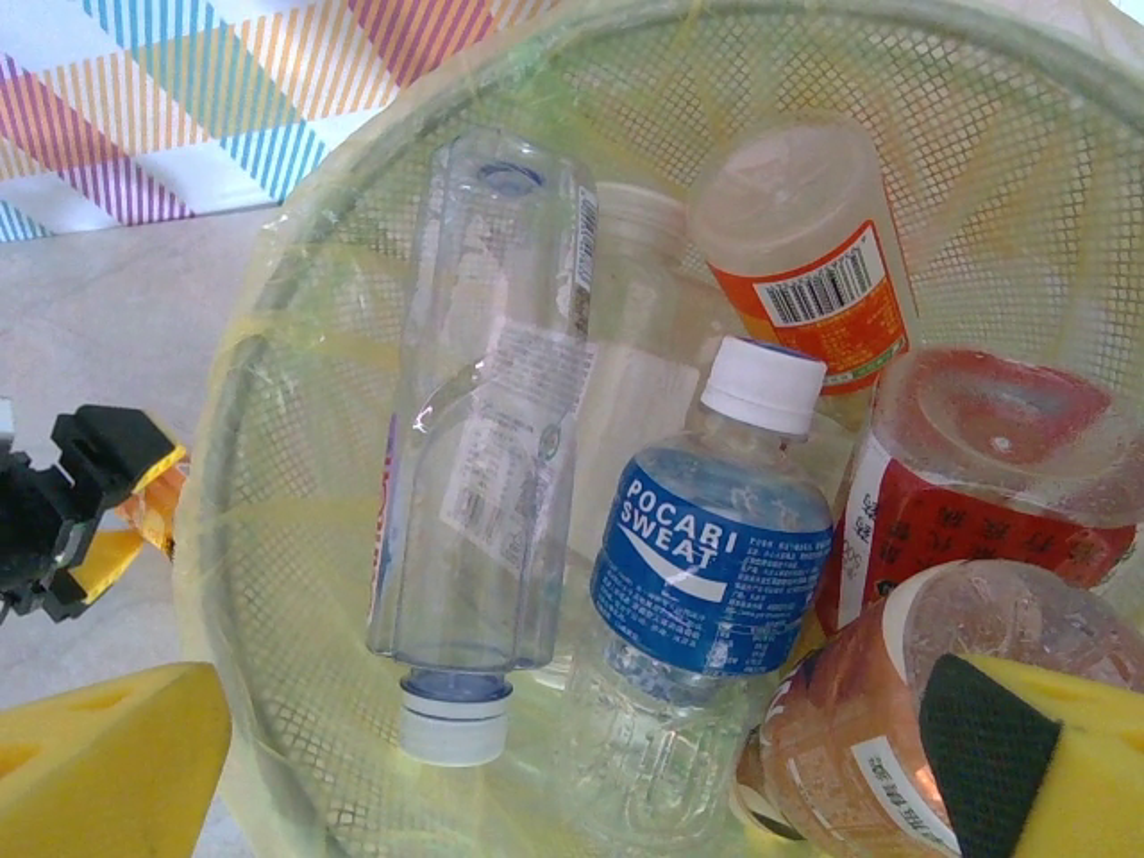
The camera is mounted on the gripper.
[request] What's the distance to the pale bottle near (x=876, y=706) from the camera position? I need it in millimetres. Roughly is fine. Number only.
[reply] 135
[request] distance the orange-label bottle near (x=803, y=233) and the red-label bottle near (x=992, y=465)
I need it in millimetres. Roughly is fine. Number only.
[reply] 83
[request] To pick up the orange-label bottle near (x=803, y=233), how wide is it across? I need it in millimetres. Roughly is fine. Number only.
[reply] 55
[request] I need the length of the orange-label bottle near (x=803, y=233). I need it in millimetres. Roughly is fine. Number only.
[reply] 101
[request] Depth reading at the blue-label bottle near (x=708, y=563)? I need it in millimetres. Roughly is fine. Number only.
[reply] 186
